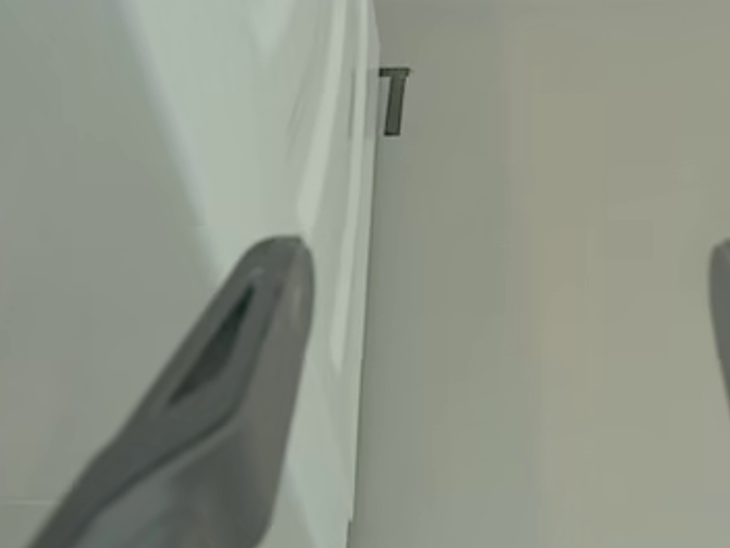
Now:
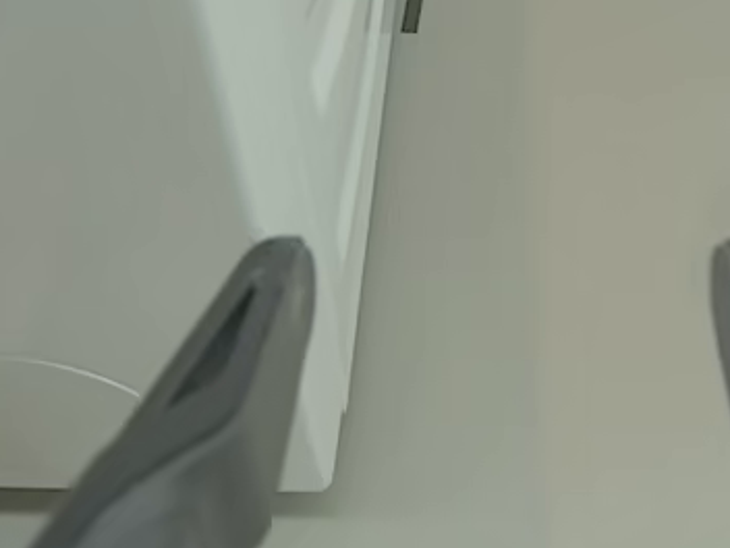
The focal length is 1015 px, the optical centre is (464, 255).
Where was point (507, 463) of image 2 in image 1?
out of view
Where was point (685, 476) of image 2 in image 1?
out of view
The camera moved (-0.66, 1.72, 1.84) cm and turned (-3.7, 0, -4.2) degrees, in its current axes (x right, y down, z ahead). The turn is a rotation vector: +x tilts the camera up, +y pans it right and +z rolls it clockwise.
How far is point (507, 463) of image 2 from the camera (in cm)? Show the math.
Match in image 1: out of view, so can't triangulate
Depth by eye ≈ 48.0 cm
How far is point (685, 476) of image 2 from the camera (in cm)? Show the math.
Match in image 1: out of view, so can't triangulate
Depth by eye ≈ 47.5 cm
